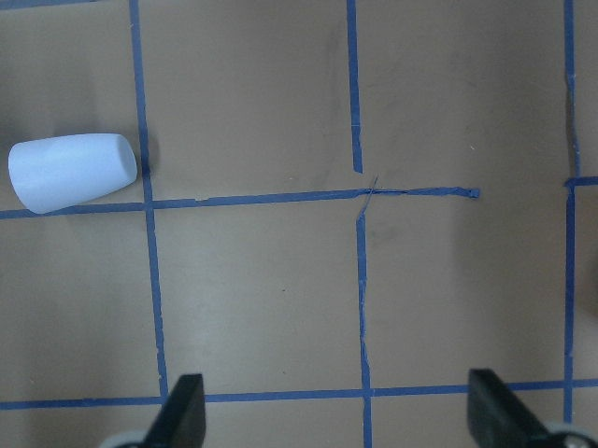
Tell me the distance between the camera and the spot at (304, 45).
48 cm
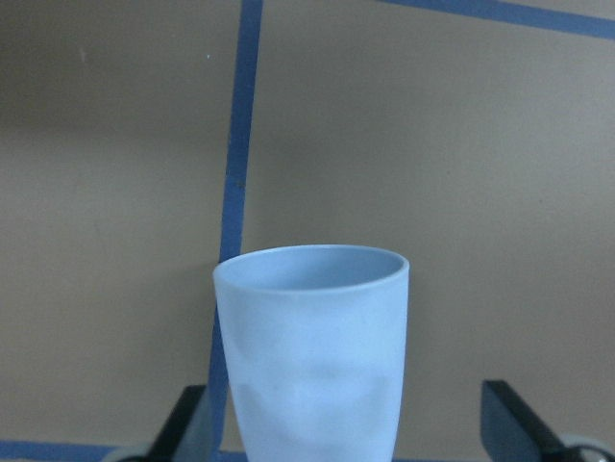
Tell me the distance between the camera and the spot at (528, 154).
23 cm
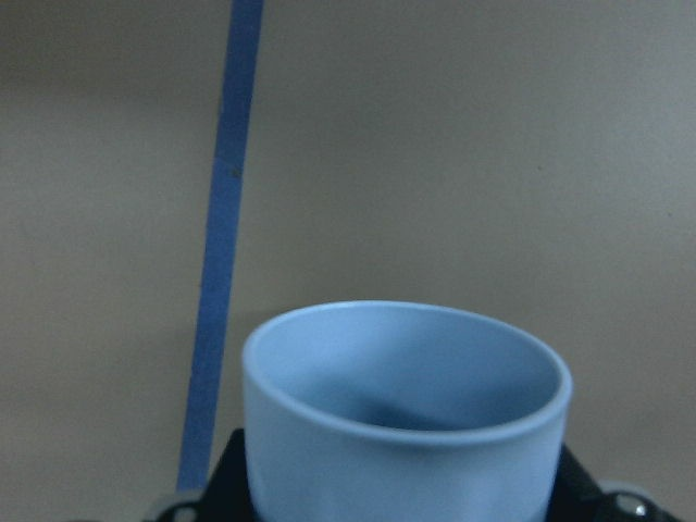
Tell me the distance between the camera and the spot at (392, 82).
17 cm
